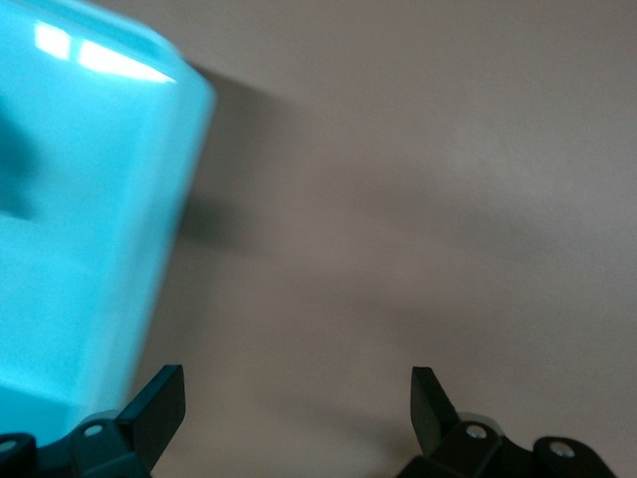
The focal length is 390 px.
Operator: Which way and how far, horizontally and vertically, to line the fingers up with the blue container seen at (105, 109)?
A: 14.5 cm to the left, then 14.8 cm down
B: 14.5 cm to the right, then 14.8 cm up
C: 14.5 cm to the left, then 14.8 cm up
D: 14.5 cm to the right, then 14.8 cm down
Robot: C
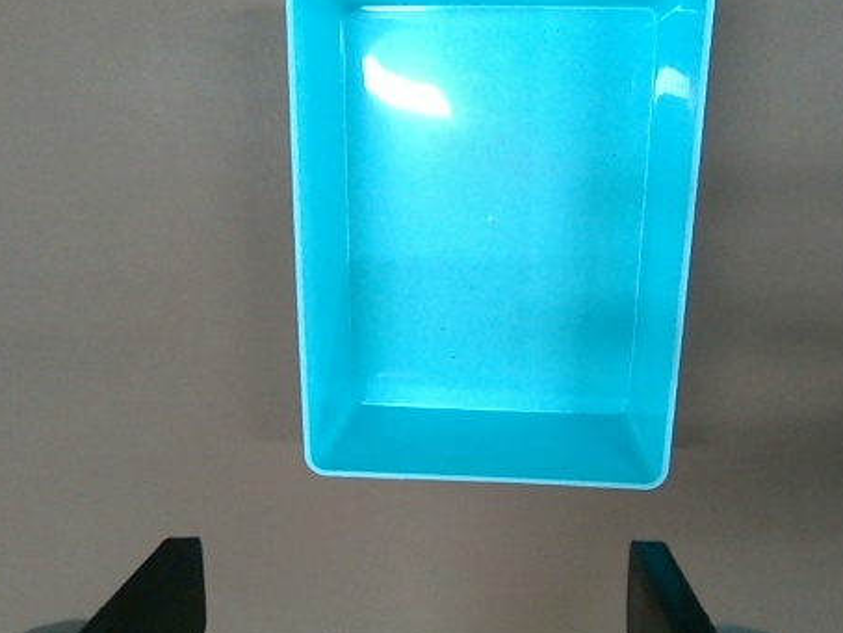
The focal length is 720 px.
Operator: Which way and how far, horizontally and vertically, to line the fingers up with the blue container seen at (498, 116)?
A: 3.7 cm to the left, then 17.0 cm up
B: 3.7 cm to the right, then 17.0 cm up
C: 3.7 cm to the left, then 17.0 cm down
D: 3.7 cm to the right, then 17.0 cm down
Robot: B
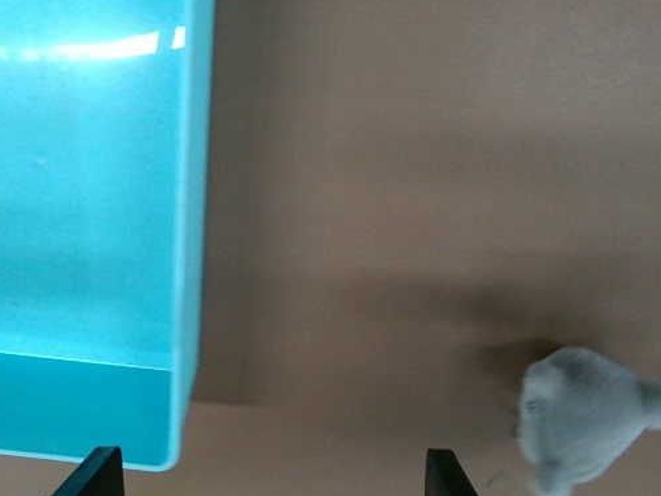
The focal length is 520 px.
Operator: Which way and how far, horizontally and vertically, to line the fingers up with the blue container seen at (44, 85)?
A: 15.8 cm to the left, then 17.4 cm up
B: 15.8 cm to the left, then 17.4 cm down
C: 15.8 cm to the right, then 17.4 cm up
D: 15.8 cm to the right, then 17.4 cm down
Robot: A
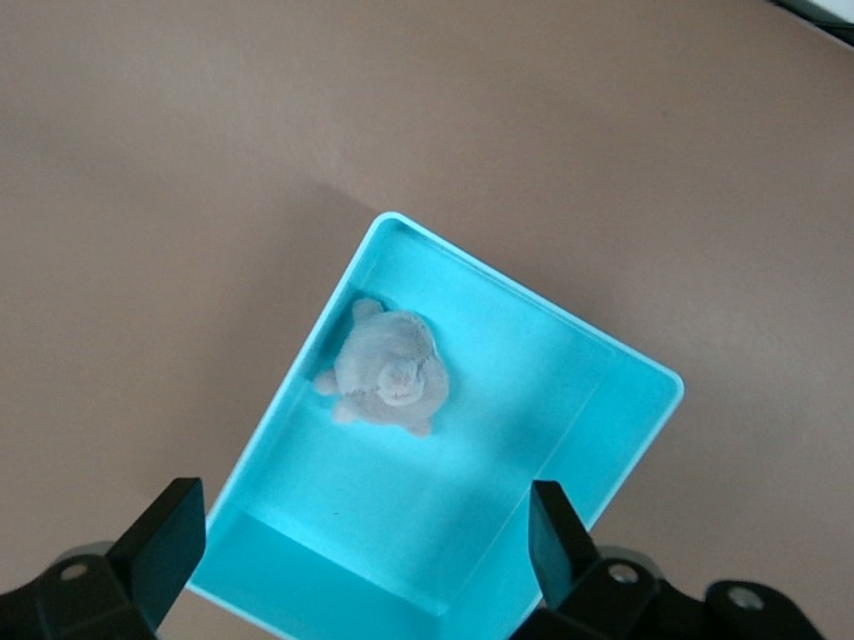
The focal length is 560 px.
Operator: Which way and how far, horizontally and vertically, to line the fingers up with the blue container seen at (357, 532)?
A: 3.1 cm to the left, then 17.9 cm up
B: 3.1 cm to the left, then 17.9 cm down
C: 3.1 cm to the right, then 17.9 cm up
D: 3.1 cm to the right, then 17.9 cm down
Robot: B
